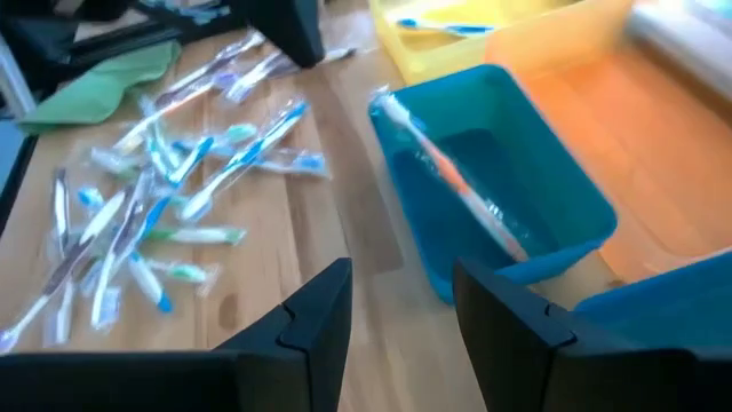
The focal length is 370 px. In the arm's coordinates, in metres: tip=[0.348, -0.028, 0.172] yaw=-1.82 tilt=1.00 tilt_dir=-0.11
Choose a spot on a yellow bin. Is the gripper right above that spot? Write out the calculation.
Yellow bin: pixel (446, 26)
Where the gripper would land: (441, 384)
Gap right in the picture ≈ 0.047 m
Gap up in the picture ≈ 0.400 m
Picture right, in the arm's axes = (cos(yaw), sin(yaw)) = (cos(-1.82), sin(-1.82)) = (-0.247, -0.969)
Picture up, in the arm's axes = (-sin(yaw), cos(yaw)) = (0.969, -0.247)
Move = gap right × picture right + gap up × picture up = 0.047 × (-0.247, -0.969) + 0.400 × (0.969, -0.247) = (0.376, -0.144) m
Target = tip + move = (0.348, -0.028) + (0.376, -0.144) = (0.724, -0.172) m
Length of the move = √(0.376² + (-0.144)²) = 0.403 m
Lined up (within 0.02 m)? 0.403 ≥ 0.02, so no
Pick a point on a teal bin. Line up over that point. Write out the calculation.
Teal bin: pixel (485, 155)
Where the gripper would land: (441, 384)
Gap right in the picture ≈ 0.061 m
Gap up in the picture ≈ 0.196 m
Picture right, in the arm's axes = (cos(yaw), sin(yaw)) = (cos(-1.82), sin(-1.82)) = (-0.247, -0.969)
Picture up, in the arm's axes = (-sin(yaw), cos(yaw)) = (0.969, -0.247)
Move = gap right × picture right + gap up × picture up = 0.061 × (-0.247, -0.969) + 0.196 × (0.969, -0.247) = (0.175, -0.108) m
Target = tip + move = (0.348, -0.028) + (0.175, -0.108) = (0.523, -0.136) m
Length of the move = √(0.175² + (-0.108)²) = 0.206 m
Lined up already (within 0.02 m)? 0.206 ≥ 0.02, so no
